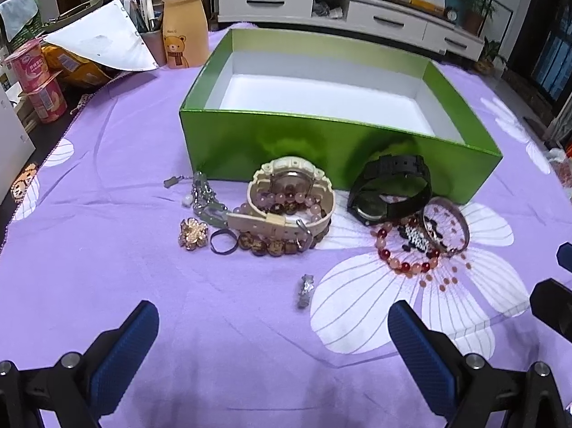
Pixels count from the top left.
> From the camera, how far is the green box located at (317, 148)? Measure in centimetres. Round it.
20 centimetres or so.
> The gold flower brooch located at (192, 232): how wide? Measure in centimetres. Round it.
Somewhere near 2 centimetres.
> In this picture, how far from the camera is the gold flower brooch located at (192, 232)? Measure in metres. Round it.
Roughly 0.20 metres.
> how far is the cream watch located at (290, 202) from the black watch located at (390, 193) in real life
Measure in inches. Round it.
Roughly 4 inches.
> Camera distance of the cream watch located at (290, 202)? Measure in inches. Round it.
9 inches from the camera.
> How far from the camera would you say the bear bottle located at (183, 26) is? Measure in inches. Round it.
Around 12 inches.
